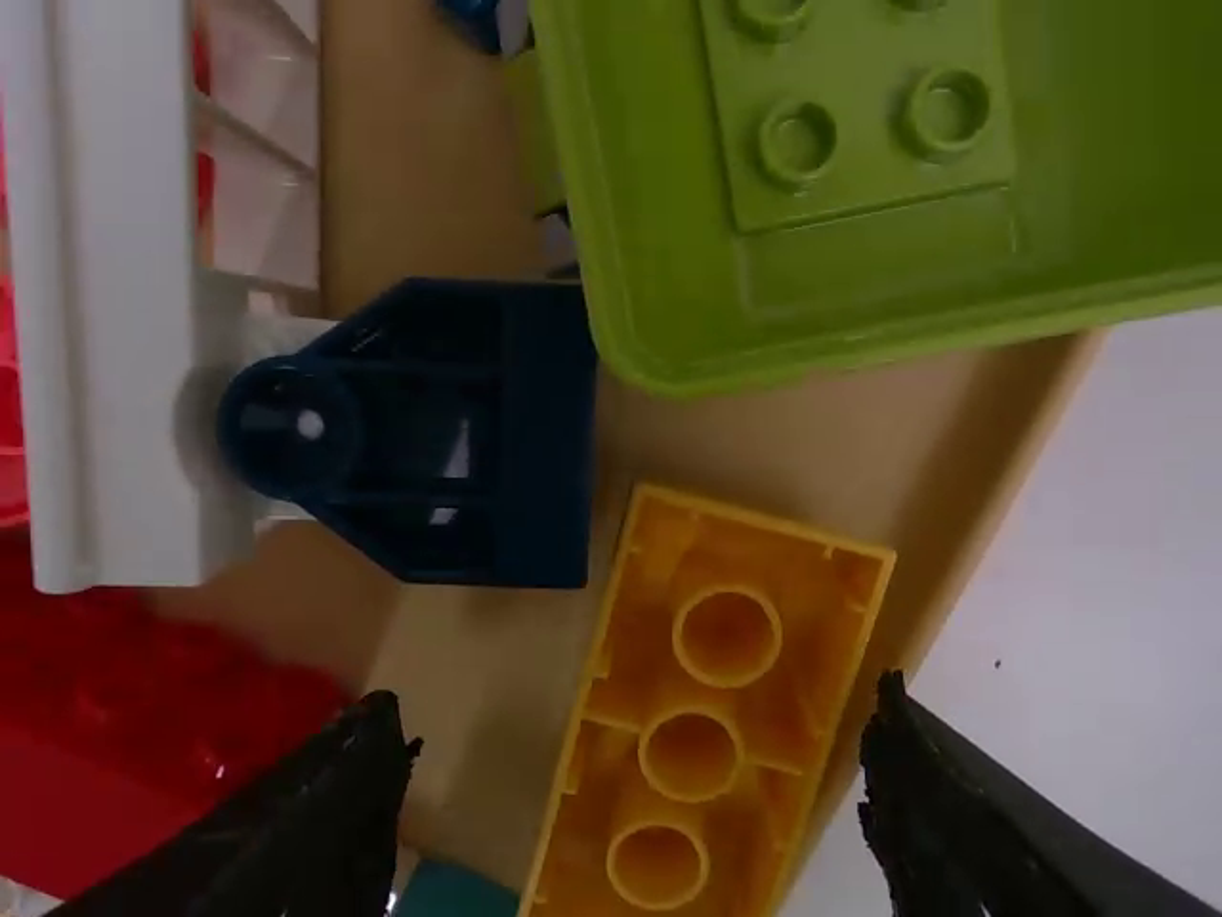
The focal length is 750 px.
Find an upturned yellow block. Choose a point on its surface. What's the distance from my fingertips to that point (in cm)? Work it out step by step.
Where the fingertips would meet: pixel (631, 736), depth: about 9.5 cm
Upturned yellow block: pixel (692, 751), depth: about 9.5 cm
Forward = object depth - fingertip depth = 9.5 - 9.5 = 0.0 cm
Right of the fingertips: about 0.8 cm
Down from the fingertips: about 0.2 cm
Total distance = sqrt(forward^2 + right^2 + down^2) = sqrt(0.0^2 + 0.8^2 + 0.2^2) = 0.8 cm
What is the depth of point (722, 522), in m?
0.094
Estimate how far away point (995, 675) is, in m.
0.114
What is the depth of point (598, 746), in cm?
9.6
